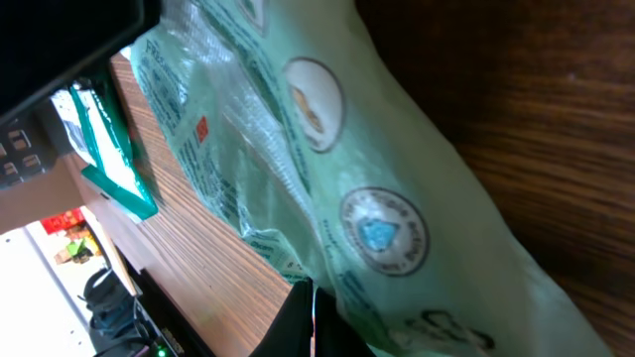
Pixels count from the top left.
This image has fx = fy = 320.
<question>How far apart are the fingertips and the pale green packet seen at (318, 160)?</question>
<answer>5.2 centimeters</answer>
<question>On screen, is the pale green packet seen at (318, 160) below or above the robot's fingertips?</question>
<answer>above</answer>
